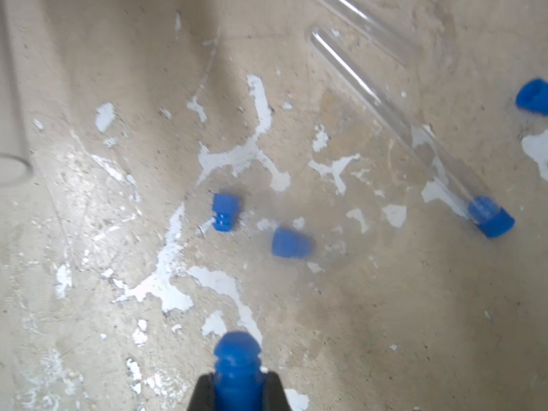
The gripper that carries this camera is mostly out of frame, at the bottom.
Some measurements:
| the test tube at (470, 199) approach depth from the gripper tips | 114 mm |
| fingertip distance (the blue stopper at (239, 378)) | 13 mm |
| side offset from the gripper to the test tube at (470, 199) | 143 mm right |
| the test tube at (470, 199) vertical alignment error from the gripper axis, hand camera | 10 mm up |
